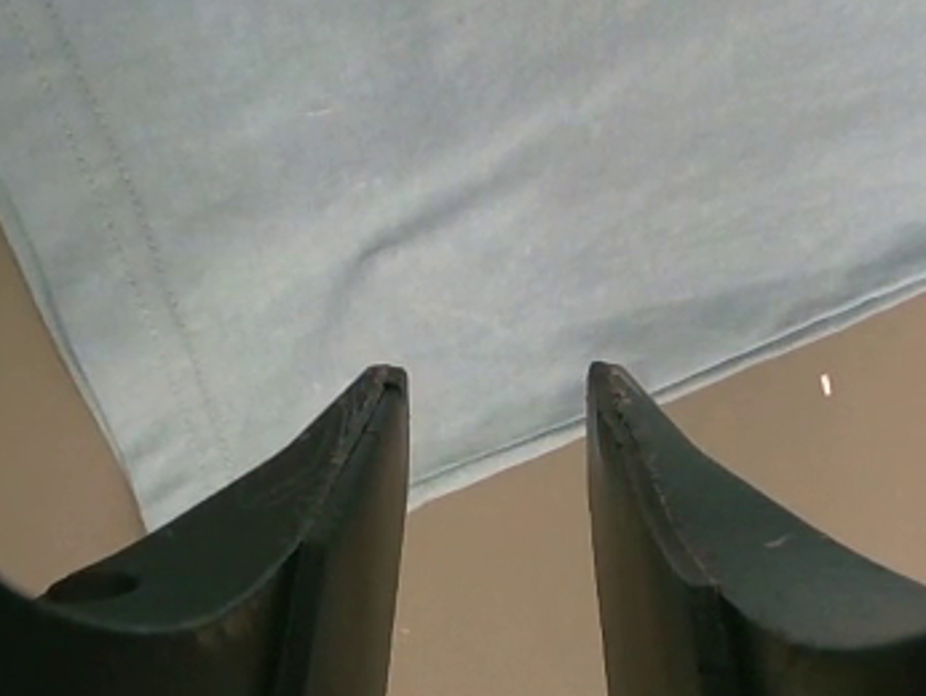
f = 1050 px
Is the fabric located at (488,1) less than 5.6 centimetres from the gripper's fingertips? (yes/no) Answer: no
